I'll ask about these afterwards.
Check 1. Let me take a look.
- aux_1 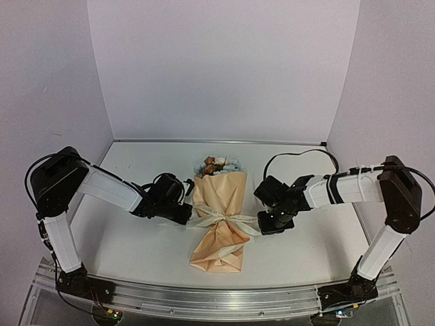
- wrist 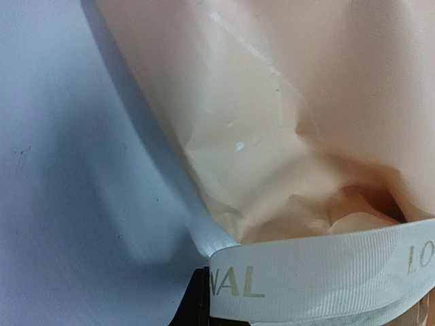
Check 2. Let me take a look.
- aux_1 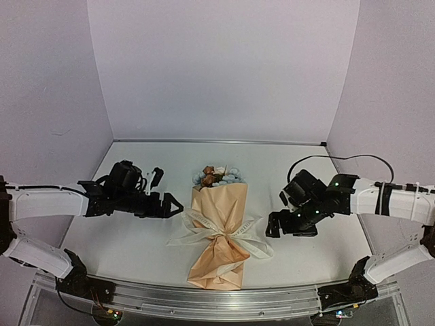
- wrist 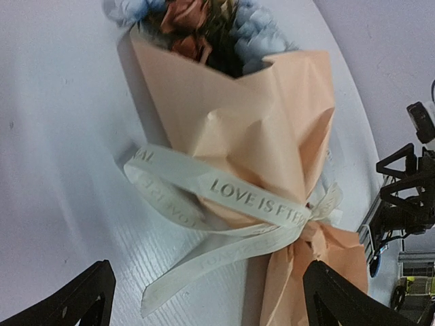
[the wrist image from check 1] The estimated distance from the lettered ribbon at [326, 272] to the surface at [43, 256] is 0.117 meters.
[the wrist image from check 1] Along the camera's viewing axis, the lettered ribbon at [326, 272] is 0.047 meters out.
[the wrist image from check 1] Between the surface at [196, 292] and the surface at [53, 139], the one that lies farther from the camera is the surface at [53, 139].
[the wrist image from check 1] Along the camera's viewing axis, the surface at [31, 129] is 0.095 meters out.
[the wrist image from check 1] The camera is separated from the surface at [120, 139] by 0.103 meters.
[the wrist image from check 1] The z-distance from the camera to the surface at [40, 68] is 0.102 meters.
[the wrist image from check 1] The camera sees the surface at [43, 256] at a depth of 0.084 meters.
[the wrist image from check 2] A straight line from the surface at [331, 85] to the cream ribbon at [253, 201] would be 0.150 meters long.
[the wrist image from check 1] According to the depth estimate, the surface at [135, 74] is 0.112 meters from the camera.
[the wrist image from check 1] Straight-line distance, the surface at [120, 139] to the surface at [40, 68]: 0.071 meters.
